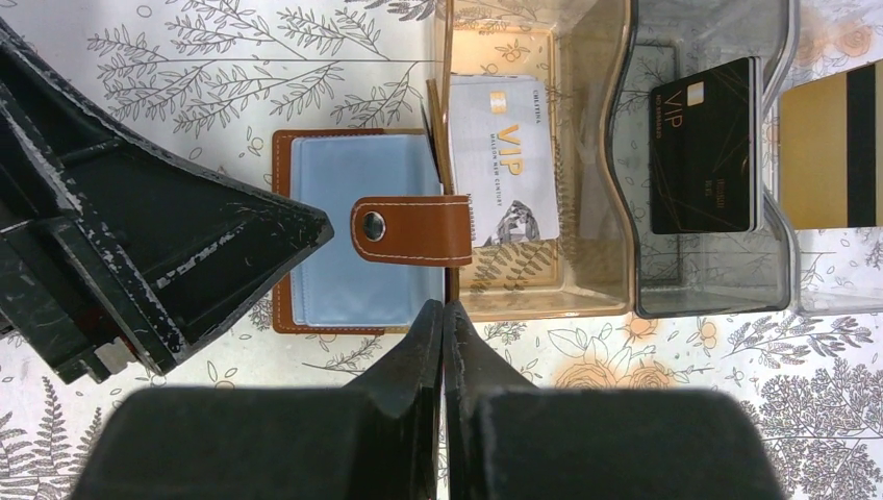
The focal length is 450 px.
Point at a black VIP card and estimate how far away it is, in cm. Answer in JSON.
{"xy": [703, 106], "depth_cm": 23.0}
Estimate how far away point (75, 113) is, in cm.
11.7
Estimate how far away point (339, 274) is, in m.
0.22
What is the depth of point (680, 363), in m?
0.27
